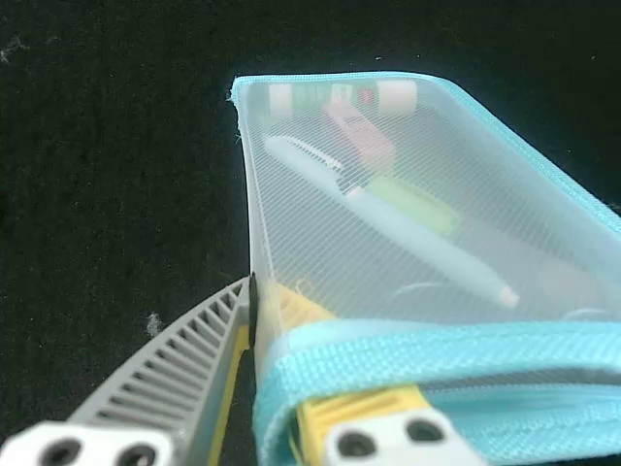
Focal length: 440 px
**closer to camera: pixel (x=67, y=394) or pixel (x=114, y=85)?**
pixel (x=67, y=394)

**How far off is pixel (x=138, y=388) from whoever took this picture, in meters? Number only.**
0.089

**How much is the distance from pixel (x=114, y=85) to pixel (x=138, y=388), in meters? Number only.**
0.236

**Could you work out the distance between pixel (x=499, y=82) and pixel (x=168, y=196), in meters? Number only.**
0.218

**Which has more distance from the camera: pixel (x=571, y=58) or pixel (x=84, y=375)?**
pixel (x=571, y=58)

